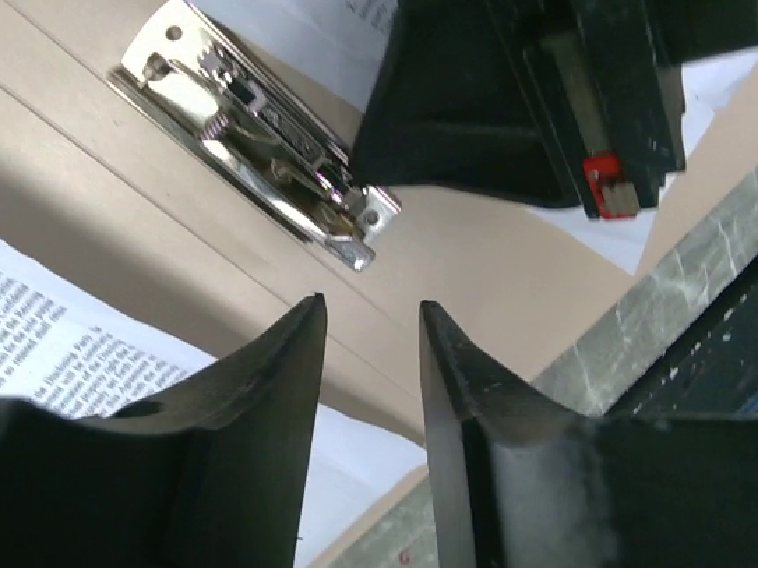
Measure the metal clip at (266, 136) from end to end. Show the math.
Physical size ≈ 10.0 cm
Endpoints: (138, 34), (382, 230)
Size in the image = sqrt((382 - 138)^2 + (230 - 34)^2) = 313 px
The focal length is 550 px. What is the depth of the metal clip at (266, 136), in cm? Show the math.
Depth = focal length * physical size / size in the image = 550 * 10.0 / 313 = 17.6 cm
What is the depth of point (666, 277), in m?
0.245
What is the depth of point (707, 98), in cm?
21.2
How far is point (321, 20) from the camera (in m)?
0.170
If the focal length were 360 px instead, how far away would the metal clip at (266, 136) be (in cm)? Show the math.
Depth = focal length * physical size / size in the image = 360 * 10.0 / 313 = 11.5 cm
